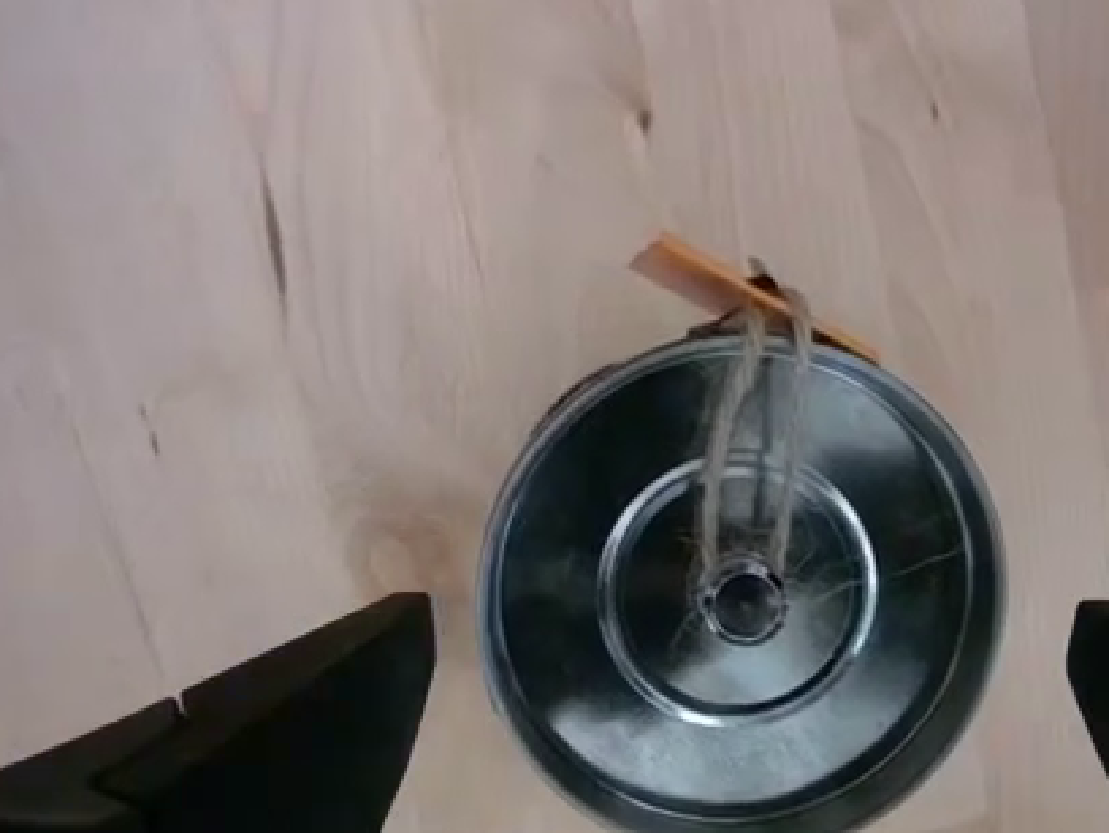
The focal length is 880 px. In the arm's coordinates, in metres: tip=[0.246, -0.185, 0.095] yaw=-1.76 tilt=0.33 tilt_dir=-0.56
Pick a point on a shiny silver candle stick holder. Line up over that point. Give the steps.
Shiny silver candle stick holder: at (738, 636)
Spot straight below the gripper: (724, 610)
Offset right in the picture ≈ 0.002 m
Offset up in the picture ≈ -0.004 m
Picture right, in the arm's axes = (cos(yaw), sin(yaw)) = (cos(-1.76), sin(-1.76)) = (-0.188, -0.982)
Picture up, in the arm's axes = (-sin(yaw), cos(yaw)) = (0.982, -0.188)
Move = offset right × picture right + offset up × picture up = 0.002 × (-0.188, -0.982) + (-0.004) × (0.982, -0.188) = (-0.004, -0.001) m
Target = tip + move = (0.246, -0.185) + (-0.004, -0.001) = (0.242, -0.186) m
Length of the move = √((-0.004)² + (-0.001)²) = 0.004 m
Lined up before the move (within 0.02 m)? 0.004 < 0.02, so yes
